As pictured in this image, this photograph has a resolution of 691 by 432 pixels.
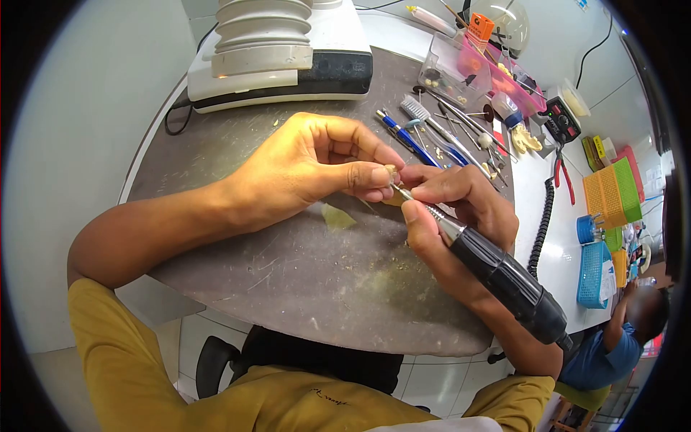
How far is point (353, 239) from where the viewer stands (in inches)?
7.85

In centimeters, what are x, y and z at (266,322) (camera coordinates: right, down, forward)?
(-6.8, 8.6, 17.5)

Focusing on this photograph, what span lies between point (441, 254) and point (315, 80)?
0.185 meters

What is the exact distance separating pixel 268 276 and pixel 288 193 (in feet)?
0.283

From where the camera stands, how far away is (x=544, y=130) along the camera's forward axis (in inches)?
11.15

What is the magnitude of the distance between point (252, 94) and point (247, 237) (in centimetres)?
14.1

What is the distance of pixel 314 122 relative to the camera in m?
0.145

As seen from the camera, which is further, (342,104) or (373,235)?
(342,104)

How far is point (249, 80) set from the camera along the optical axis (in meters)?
0.164

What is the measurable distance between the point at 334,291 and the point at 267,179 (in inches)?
4.40

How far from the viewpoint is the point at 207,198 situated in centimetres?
13.0

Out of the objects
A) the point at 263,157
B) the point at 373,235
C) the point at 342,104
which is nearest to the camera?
the point at 263,157

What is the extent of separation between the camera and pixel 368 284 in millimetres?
193

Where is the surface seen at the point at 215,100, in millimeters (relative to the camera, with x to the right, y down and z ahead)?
(-132, -130, 175)

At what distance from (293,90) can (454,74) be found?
269mm

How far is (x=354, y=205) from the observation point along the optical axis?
0.677ft

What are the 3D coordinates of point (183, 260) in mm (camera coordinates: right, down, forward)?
(-154, 34, 172)

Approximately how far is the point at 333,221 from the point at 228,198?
0.319 feet

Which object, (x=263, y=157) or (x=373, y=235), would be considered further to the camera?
(x=373, y=235)

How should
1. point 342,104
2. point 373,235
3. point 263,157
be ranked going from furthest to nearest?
point 342,104 → point 373,235 → point 263,157

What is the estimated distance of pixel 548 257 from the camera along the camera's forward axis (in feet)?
0.783

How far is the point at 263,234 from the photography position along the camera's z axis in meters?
0.188
